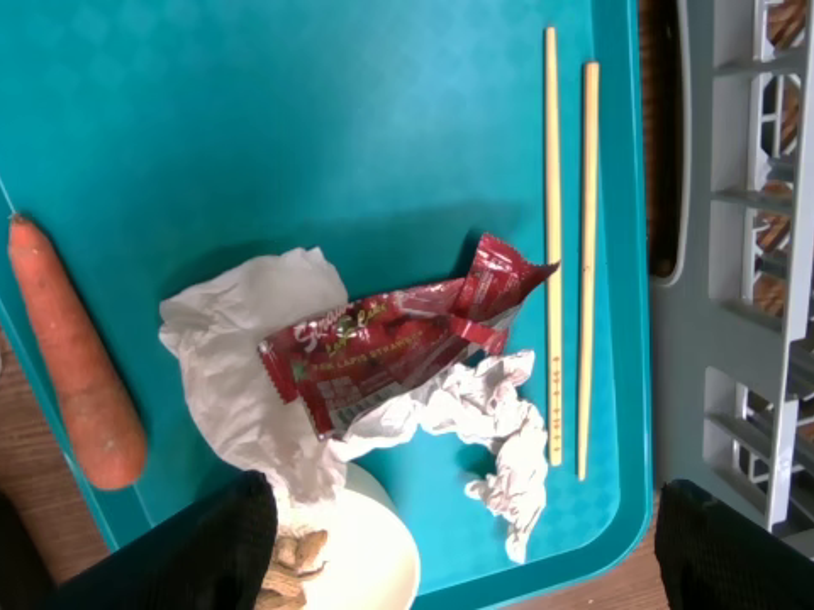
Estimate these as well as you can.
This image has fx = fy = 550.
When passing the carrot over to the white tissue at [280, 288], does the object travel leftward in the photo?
no
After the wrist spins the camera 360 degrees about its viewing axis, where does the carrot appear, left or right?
left
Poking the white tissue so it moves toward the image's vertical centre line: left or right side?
left
